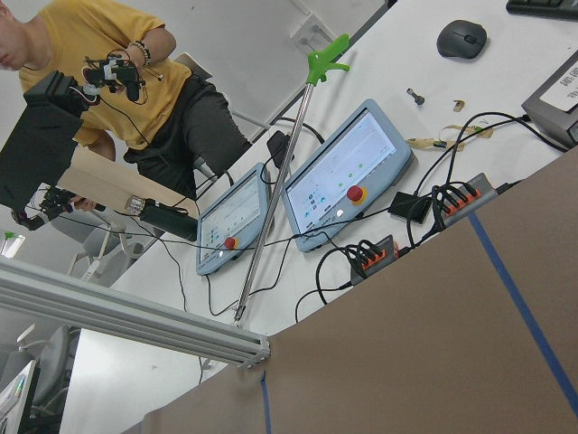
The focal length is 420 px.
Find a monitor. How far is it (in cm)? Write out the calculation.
Location: (364, 157)
Edge pixels: (292, 229), (394, 127)
Size in the image = sqrt((394 - 292)^2 + (229 - 127)^2) = 144 px
Actual size ≈ 29.3 cm
Depth = focal length * actual size / size in the image = 420 * 29.3 / 144 = 85.5 cm
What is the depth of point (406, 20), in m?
0.940
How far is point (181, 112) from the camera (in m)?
1.524
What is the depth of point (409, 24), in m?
0.925
